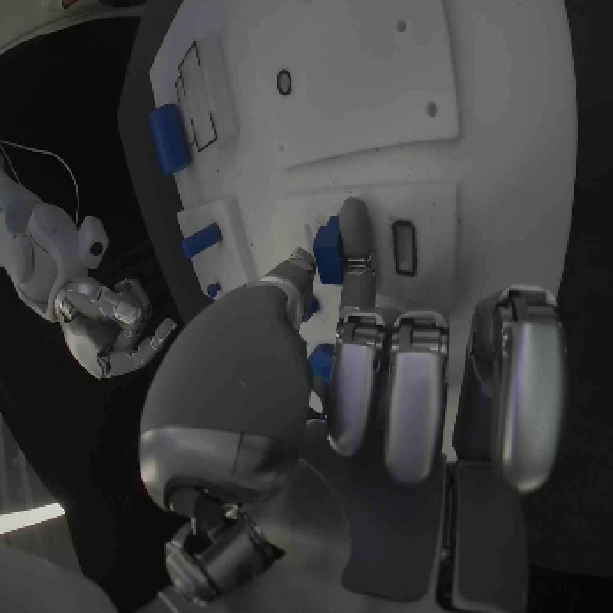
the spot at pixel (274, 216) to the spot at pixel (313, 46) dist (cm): 10.2
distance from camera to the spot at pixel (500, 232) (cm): 8.0
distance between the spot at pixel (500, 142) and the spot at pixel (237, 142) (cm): 17.4
